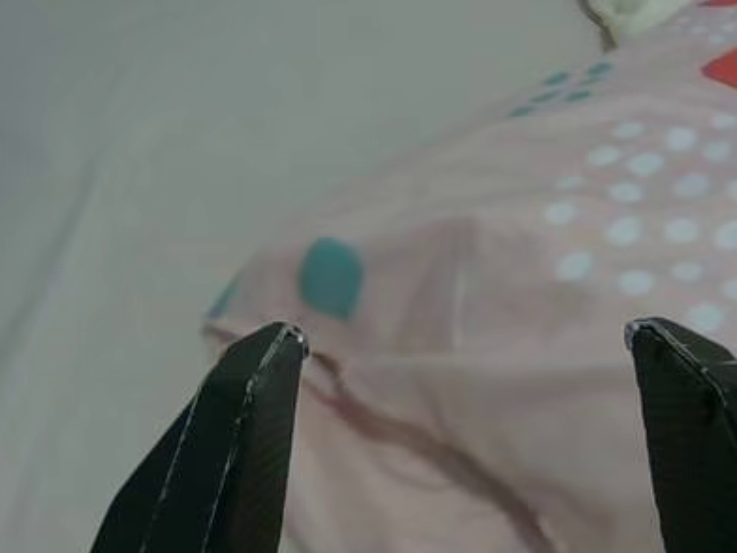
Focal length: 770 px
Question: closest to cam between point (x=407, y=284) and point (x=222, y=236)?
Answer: point (x=407, y=284)

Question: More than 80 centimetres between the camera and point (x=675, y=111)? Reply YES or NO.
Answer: NO

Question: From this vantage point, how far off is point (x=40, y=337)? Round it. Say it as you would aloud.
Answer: forty-nine centimetres

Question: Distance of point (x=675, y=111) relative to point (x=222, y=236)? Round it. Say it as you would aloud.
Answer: thirty centimetres

